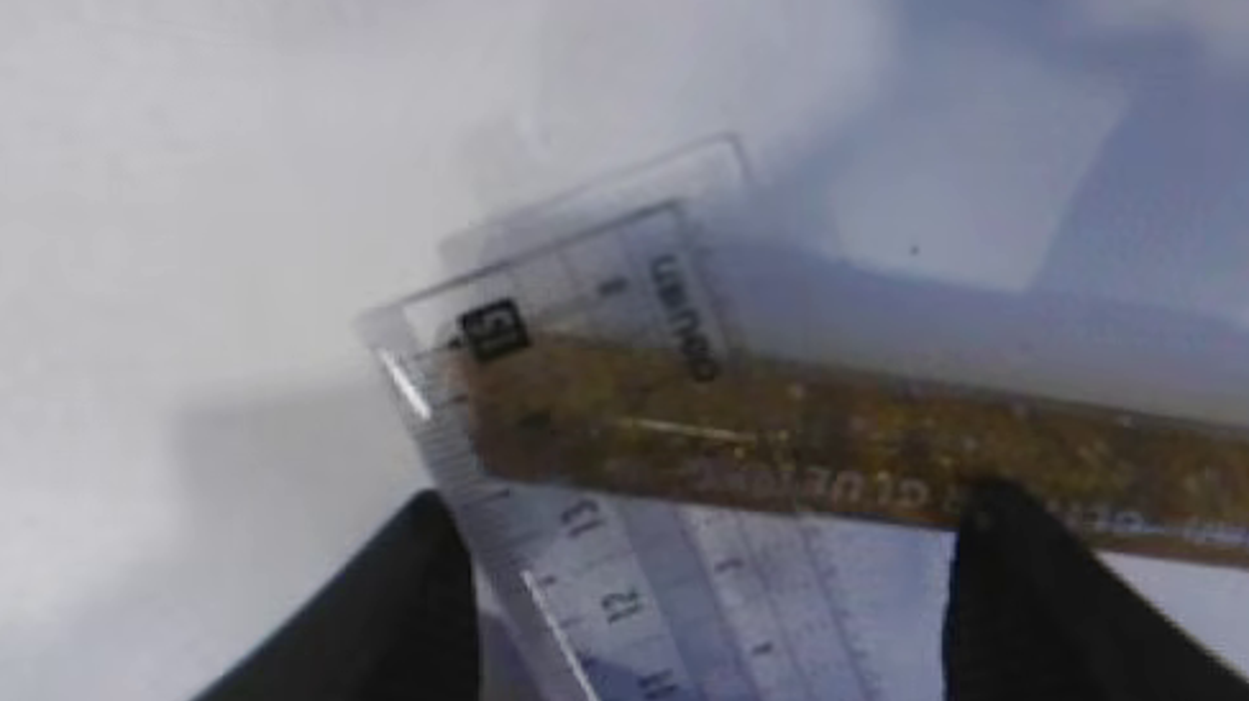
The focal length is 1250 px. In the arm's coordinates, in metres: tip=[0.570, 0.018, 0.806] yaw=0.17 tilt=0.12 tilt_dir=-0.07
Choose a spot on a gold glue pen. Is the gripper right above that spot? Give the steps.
Gold glue pen: pixel (746, 433)
Going straight down, the gripper lands at: (705, 511)
Offset right in the image ≈ 0.004 m
Offset up in the image ≈ 0.008 m
Image right, in the arm's axes = (cos(yaw), sin(yaw)) = (cos(0.17), sin(0.17)) = (0.986, 0.169)
Image up, in the arm's axes = (-sin(yaw), cos(yaw)) = (-0.169, 0.986)
Move = offset right × image right + offset up × image up = 0.004 × (0.986, 0.169) + 0.008 × (-0.169, 0.986) = (0.003, 0.009) m
New position = tip + move = (0.570, 0.018) + (0.003, 0.009) = (0.573, 0.027) m
Distance to move = √(0.003² + 0.009²) = 0.009 m
Lined up (within 0.02 m)? 0.009 < 0.02, so yes
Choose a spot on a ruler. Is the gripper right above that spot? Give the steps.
Ruler: pixel (682, 633)
Going straight down, the gripper lands at: (705, 511)
Offset right in the image ≈ -0.002 m
Offset up in the image ≈ -0.018 m
Image right, in the arm's axes = (cos(yaw), sin(yaw)) = (cos(0.17), sin(0.17)) = (0.986, 0.169)
Image up, in the arm's axes = (-sin(yaw), cos(yaw)) = (-0.169, 0.986)
Move = offset right × image right + offset up × image up = -0.002 × (0.986, 0.169) + (-0.018) × (-0.169, 0.986) = (0.001, -0.018) m
New position = tip + move = (0.570, 0.018) + (0.001, -0.018) = (0.571, 0.000) m
Distance to move = √(0.001² + (-0.018)²) = 0.018 m
Lined up (within 0.02 m)? 0.018 < 0.02, so yes
